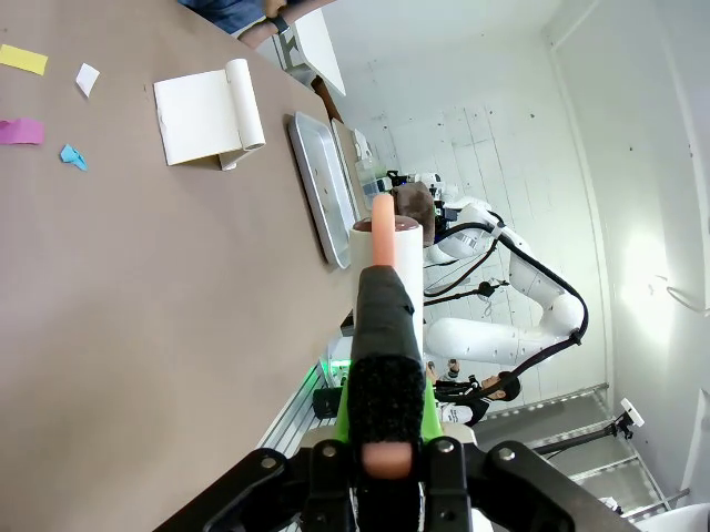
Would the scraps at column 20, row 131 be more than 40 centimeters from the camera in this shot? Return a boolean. false
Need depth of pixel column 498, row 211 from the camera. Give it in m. The camera is 3.589 meters from pixel column 498, row 211.
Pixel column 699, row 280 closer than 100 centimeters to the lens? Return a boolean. false
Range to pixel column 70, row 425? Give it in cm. About 21.5 centimeters.
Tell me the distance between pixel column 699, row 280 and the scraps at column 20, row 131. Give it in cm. Roughly 285.1 centimeters in a straight line.
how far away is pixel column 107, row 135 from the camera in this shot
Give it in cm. Pixel column 107, row 135 sits about 30.7 centimeters away.
